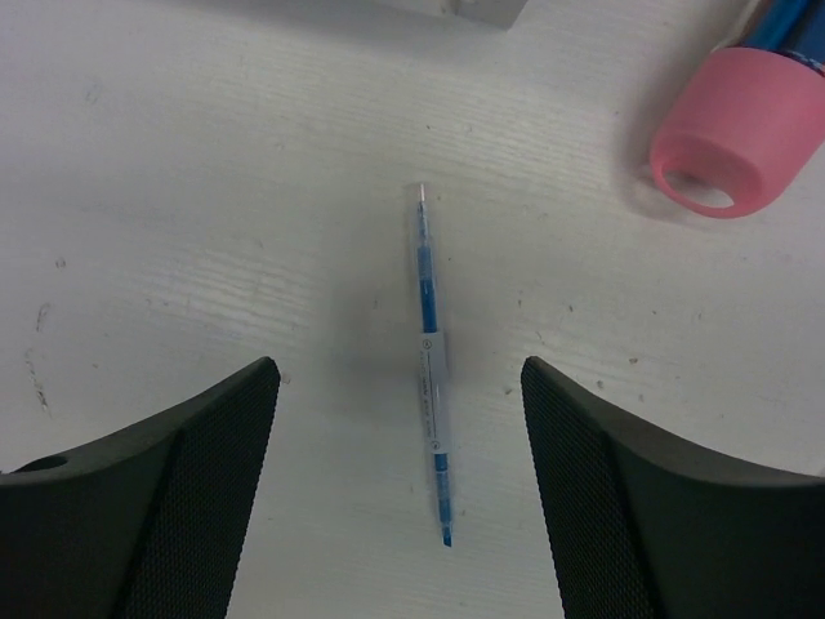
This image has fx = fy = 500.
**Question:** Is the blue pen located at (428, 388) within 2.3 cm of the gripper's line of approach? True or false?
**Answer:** false

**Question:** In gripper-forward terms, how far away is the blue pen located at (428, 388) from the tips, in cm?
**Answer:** around 2.9 cm

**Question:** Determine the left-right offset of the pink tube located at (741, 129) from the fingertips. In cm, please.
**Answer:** 10.1 cm to the right

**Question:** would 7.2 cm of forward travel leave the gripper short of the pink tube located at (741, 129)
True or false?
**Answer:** false

